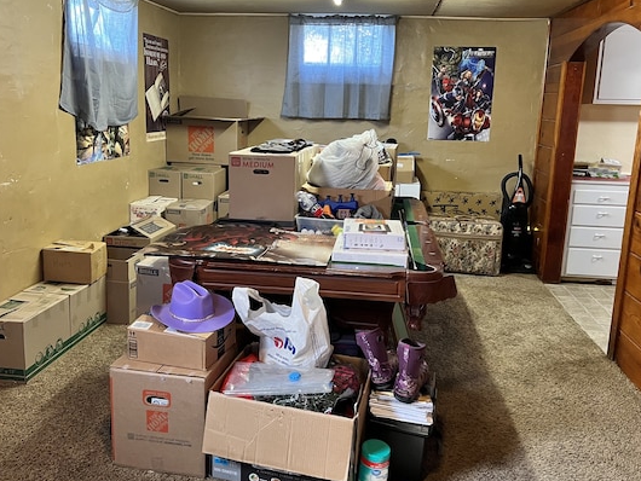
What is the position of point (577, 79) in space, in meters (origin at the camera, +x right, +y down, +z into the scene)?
(2.05, -1.29, 4.75)

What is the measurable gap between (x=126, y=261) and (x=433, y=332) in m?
2.06

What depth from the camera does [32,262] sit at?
340cm

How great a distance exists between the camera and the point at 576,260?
5071 millimetres

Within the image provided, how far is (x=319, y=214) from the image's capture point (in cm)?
327

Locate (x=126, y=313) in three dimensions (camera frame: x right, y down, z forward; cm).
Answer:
(-128, 48, 390)

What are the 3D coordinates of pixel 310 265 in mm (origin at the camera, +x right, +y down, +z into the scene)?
(-43, 102, 2442)

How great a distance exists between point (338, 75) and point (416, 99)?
77 centimetres

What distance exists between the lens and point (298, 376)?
2.32m

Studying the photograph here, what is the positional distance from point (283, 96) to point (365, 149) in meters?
2.36

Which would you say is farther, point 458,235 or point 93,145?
point 458,235

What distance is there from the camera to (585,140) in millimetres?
5534

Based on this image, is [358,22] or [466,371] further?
[358,22]

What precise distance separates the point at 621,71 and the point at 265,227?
3.71m

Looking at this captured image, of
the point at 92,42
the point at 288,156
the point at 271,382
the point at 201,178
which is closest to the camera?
the point at 271,382

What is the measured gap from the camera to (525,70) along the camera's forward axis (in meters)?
5.38

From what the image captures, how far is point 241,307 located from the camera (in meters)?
2.31

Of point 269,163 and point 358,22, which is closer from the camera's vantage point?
point 269,163

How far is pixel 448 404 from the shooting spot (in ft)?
9.83

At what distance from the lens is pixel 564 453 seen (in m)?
2.60

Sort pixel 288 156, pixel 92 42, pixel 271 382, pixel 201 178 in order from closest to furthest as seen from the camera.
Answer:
pixel 271 382 → pixel 288 156 → pixel 92 42 → pixel 201 178

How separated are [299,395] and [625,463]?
145cm

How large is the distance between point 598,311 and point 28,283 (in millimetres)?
3931
